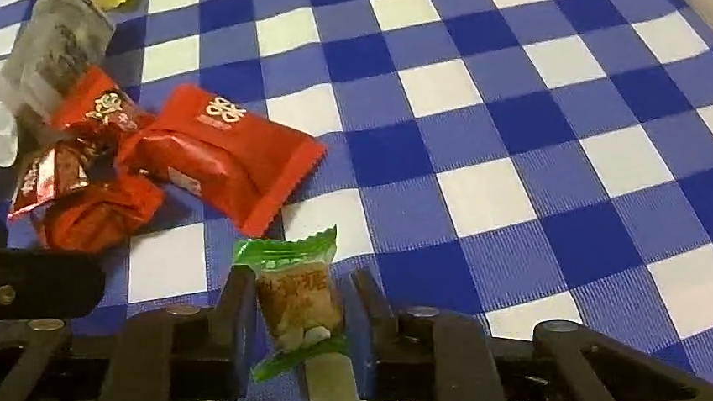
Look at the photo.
Operator: For grasp planning: is the width of the red snack packet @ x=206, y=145 more than 5 cm? Write 1 for yes and 0 for no.
Robot: 0
Operator: Please say which way the red snack packet must be moved horizontally for it to be centred in this photo.
Robot: right
